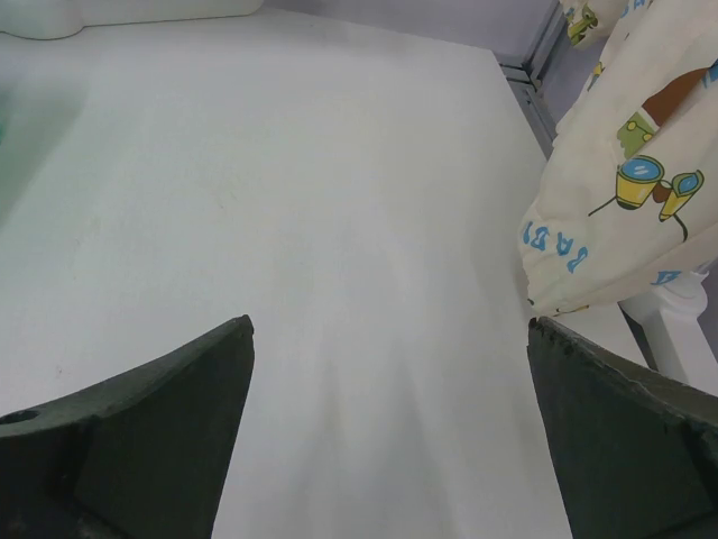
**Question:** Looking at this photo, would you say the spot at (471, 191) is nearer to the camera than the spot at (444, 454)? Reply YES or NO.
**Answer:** NO.

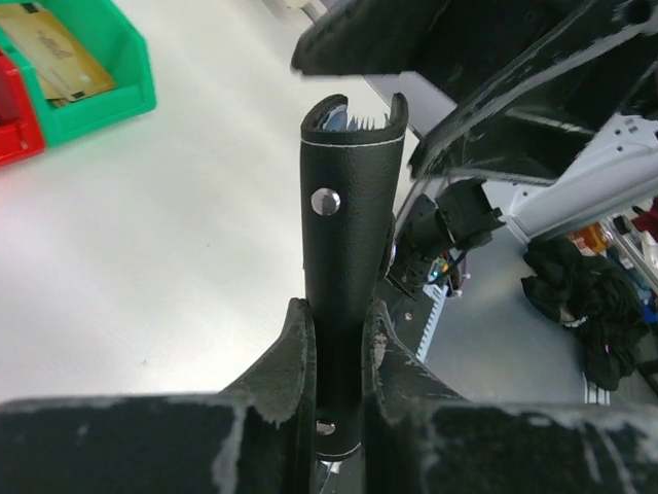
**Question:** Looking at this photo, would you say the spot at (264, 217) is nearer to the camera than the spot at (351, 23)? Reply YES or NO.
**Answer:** NO.

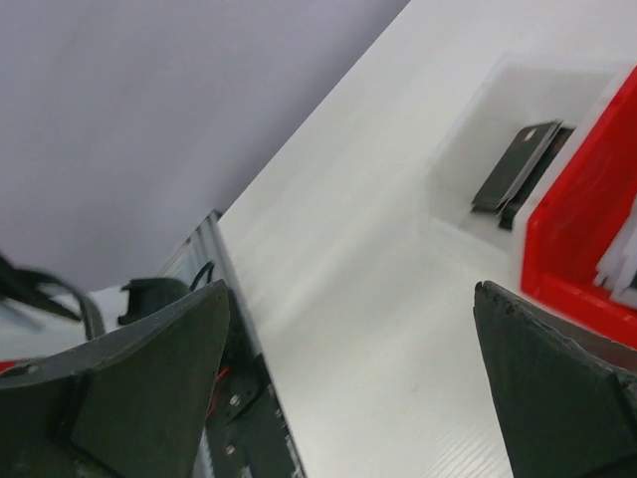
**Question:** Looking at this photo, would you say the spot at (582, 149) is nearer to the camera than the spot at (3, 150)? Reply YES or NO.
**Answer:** YES.

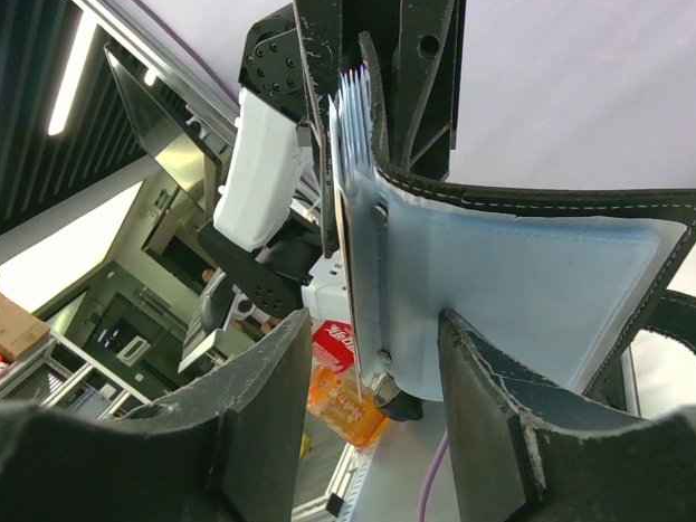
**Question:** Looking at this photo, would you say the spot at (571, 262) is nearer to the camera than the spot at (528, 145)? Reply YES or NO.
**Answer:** YES.

